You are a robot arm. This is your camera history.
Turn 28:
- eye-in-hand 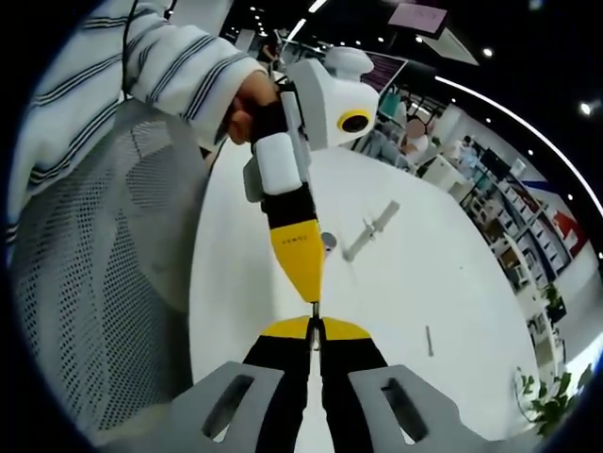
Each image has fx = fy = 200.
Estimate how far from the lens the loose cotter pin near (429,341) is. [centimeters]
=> Along the camera's viewing axis, the loose cotter pin near (429,341) is 22.9 cm out.
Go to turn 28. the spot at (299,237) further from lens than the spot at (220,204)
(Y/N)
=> N
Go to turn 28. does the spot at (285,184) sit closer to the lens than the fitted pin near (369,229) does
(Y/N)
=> Y
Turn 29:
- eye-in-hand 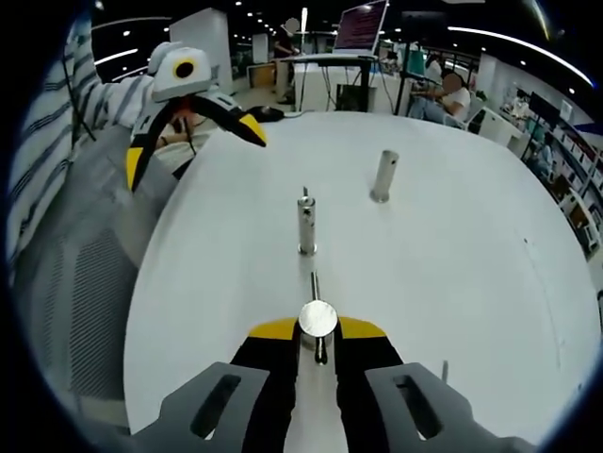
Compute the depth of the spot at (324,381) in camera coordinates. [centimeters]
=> In this image, the depth of the spot at (324,381) is roughly 11.7 cm.
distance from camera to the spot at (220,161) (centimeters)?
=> The spot at (220,161) lies at roughly 30.9 cm from the camera.
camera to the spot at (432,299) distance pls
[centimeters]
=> The picture puts the spot at (432,299) at a depth of 15.6 cm.
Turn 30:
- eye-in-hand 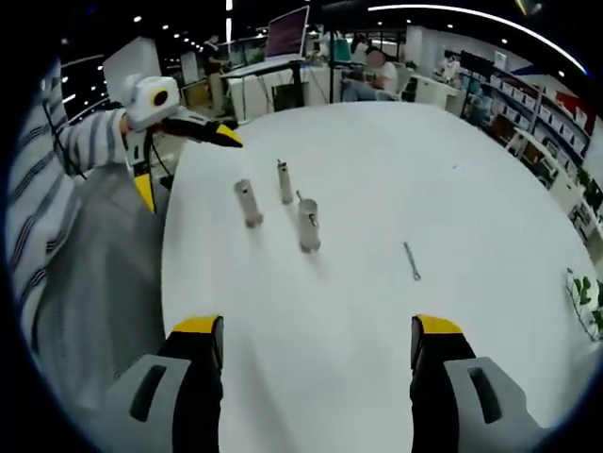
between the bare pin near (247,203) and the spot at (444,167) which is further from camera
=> Of the bare pin near (247,203) and the spot at (444,167), the one sitting further away is the spot at (444,167).
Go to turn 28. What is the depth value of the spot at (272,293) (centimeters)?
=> The spot at (272,293) has a depth from the camera of 20.5 cm.
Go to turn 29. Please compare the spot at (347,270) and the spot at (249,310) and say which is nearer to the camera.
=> In the comparison between the spot at (347,270) and the spot at (249,310), the closer to the camera is the spot at (249,310).
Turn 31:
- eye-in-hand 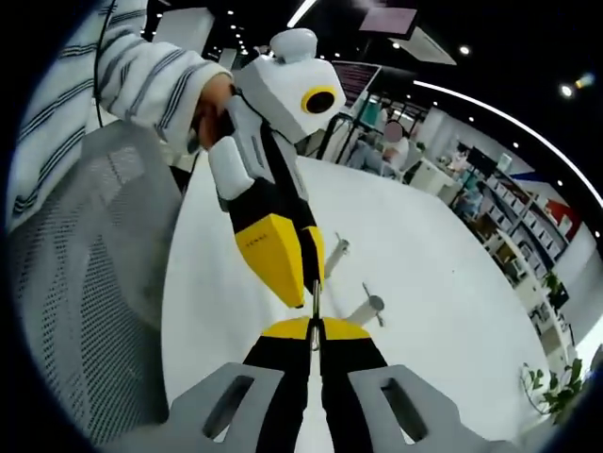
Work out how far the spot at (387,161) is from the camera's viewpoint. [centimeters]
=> From the lens, the spot at (387,161) is about 207.4 cm away.
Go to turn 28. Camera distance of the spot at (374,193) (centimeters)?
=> Relative to the camera, the spot at (374,193) sits at a depth of 47.3 cm.
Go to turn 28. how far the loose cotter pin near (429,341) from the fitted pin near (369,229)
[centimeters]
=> The distance of the loose cotter pin near (429,341) from the fitted pin near (369,229) is about 19.8 cm.
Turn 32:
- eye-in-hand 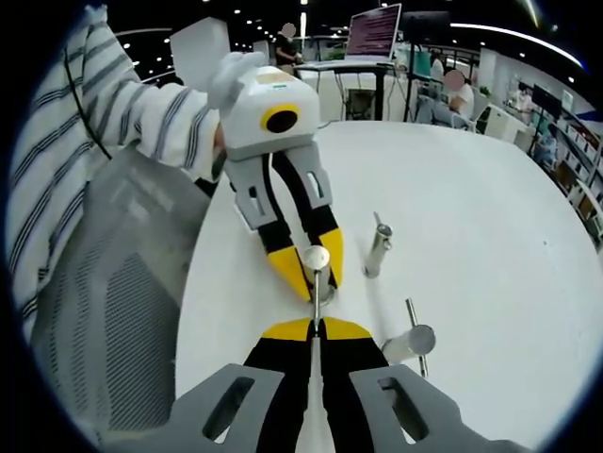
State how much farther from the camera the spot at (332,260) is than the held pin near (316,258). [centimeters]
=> The extra depth of the spot at (332,260) over the held pin near (316,258) is 2.7 cm.
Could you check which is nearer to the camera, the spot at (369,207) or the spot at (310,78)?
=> When the spot at (369,207) and the spot at (310,78) are compared by distance to the camera, the closer is the spot at (369,207).
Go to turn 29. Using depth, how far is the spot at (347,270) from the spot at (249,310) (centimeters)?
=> The actual distance between the spot at (347,270) and the spot at (249,310) is close to 9.4 cm.
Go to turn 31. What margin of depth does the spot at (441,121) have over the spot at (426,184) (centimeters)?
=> The spot at (441,121) is more remote from the camera than the spot at (426,184) by 114.6 cm.
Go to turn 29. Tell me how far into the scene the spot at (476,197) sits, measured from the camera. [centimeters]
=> The spot at (476,197) sits 25.6 cm from the camera.
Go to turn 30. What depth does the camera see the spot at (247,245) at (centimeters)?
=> Judging by eye, the spot at (247,245) is 23.9 cm from the camera.
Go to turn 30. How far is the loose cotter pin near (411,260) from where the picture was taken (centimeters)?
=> Measured from the camera, the loose cotter pin near (411,260) is 21.5 cm away.
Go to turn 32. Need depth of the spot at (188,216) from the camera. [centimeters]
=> The depth of the spot at (188,216) is 24.9 cm.
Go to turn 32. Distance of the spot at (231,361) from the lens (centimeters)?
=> The spot at (231,361) sits 13.8 cm from the camera.
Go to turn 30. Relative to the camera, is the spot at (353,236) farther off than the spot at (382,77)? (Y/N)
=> N
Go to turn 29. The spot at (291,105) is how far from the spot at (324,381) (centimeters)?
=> Between the spot at (324,381) and the spot at (291,105), the distance is 349.1 cm.
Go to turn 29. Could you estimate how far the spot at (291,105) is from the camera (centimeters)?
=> The range from the camera to the spot at (291,105) is 282.3 cm.
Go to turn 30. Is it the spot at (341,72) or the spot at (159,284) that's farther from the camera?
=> Of the spot at (341,72) and the spot at (159,284), the more distant from the viewpoint is the spot at (341,72).
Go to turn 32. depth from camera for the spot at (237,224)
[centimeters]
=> The spot at (237,224) has a depth from the camera of 25.0 cm.
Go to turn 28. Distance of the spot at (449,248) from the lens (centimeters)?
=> Relative to the camera, the spot at (449,248) sits at a depth of 46.4 cm.
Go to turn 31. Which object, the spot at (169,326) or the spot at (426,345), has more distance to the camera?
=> Between the spot at (426,345) and the spot at (169,326), the one that lies farther from the camera is the spot at (426,345).
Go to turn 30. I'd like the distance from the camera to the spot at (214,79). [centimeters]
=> The camera is separated from the spot at (214,79) by 244.8 cm.
